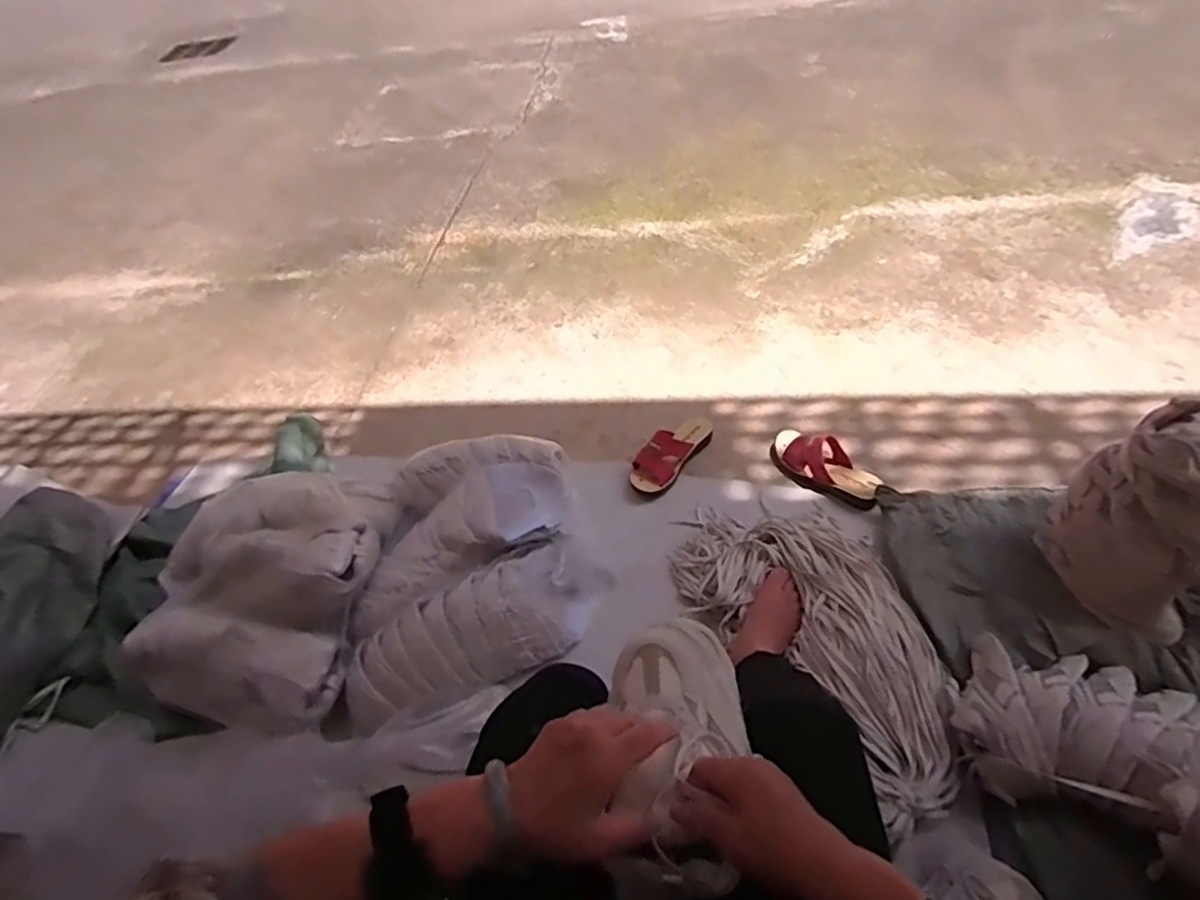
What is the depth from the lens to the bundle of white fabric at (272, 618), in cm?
99.6
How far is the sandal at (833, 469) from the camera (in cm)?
120.4
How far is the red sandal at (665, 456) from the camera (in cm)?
126.7
